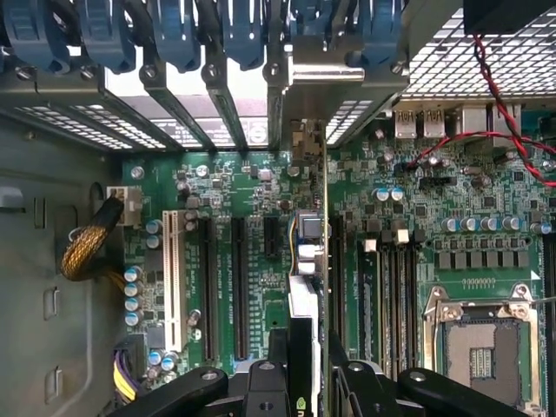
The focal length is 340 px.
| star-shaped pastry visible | false |
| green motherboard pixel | (235,183) |
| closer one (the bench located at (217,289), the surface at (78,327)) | not in this picture |
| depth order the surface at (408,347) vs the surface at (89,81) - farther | surface at (408,347) |
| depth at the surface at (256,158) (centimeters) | 22.2 |
